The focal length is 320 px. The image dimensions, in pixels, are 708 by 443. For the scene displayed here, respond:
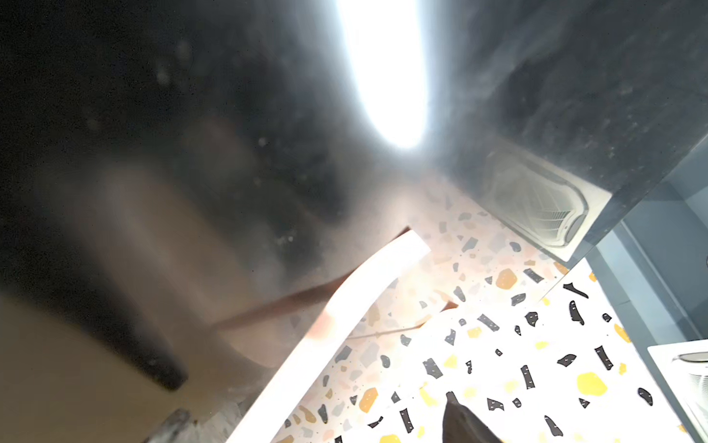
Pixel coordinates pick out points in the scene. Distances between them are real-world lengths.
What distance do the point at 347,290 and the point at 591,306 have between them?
0.961 m

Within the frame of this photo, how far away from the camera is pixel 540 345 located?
0.819 meters

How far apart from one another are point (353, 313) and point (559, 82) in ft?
0.246

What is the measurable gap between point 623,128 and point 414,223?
0.071 metres

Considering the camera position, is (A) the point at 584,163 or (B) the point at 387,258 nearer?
(B) the point at 387,258

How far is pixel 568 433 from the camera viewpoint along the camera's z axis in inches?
29.42

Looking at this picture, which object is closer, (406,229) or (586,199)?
(406,229)

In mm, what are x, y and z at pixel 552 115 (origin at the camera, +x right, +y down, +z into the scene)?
(45, -22, 80)

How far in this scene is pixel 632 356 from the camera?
0.792m

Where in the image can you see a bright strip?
(331, 333)

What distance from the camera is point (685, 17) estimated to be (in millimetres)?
76

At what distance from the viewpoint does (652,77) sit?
3.48 inches

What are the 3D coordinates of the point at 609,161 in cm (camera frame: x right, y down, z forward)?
(8.6, -1.9, 12.0)

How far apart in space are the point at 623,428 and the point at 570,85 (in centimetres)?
96.5

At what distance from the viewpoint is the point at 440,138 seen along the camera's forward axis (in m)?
0.066

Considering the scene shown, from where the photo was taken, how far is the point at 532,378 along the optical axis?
0.795 m

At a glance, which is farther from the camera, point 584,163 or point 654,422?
point 654,422

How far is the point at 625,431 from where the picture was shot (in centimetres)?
74.0
